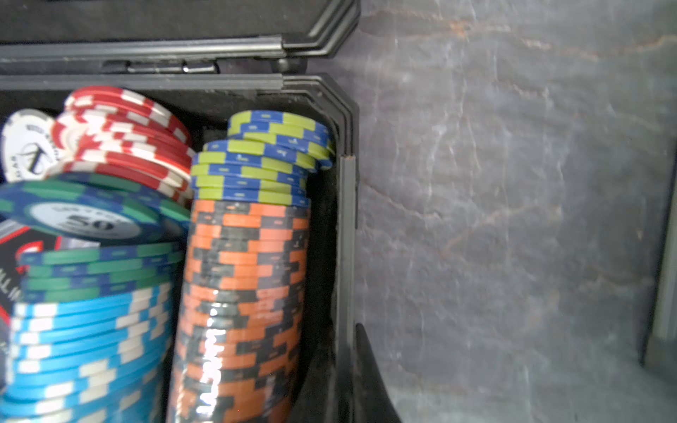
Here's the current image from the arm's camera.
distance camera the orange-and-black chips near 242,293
Approximately 6.9 cm
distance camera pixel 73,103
Approximately 8.7 cm
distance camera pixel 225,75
Approximately 8.6 cm
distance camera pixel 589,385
Approximately 10.9 cm
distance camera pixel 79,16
Approximately 8.2 cm
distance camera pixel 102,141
Approximately 8.0 cm
